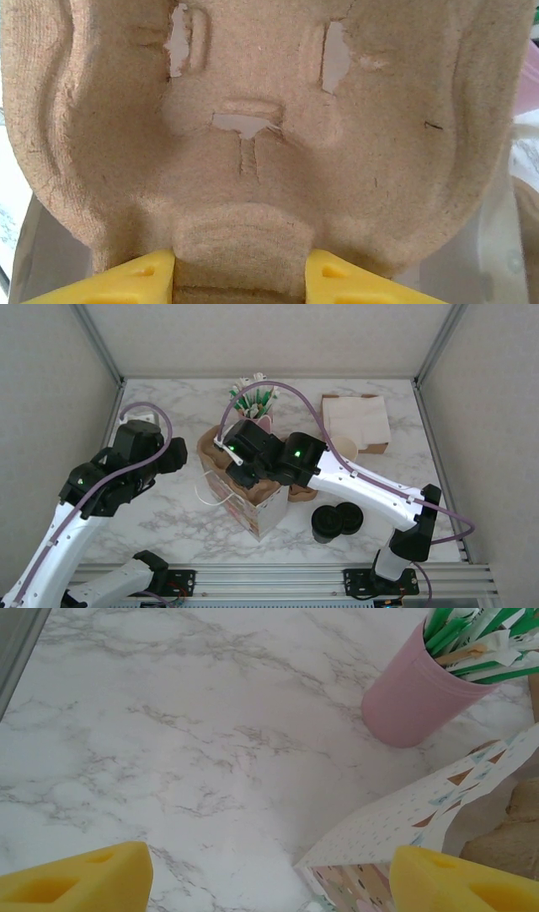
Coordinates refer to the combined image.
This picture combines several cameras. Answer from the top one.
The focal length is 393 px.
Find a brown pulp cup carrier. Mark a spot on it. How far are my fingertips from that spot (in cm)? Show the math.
Where the fingertips would meet: pixel (236, 270), depth: about 9.3 cm
Brown pulp cup carrier: pixel (265, 59), depth: about 11.1 cm
Ahead = object depth - fingertip depth = 11.1 - 9.3 = 1.8 cm
Right of the fingertips: about 0.8 cm
Down from the fingertips: about -5.3 cm
Total distance = sqrt(ahead^2 + right^2 + down^2) = sqrt(1.8^2 + 0.8^2 + (-5.3)^2) = 5.7 cm
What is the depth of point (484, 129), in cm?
8.5
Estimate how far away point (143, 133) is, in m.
0.104
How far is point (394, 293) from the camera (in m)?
0.070
